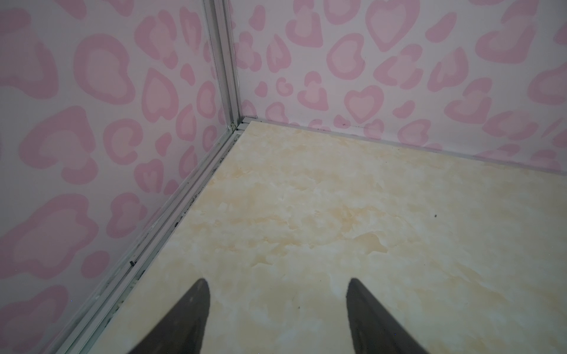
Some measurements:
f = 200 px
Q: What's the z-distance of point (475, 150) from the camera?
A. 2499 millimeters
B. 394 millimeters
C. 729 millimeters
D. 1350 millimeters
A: B
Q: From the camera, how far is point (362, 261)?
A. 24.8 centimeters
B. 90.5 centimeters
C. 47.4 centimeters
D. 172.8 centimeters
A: A
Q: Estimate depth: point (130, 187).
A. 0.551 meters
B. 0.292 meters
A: B
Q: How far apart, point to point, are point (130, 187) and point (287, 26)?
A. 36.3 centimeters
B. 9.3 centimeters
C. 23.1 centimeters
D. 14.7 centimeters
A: A
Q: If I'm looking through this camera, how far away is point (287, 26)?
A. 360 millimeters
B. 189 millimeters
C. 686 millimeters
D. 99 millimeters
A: A
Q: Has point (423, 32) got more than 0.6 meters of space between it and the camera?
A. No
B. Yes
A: A
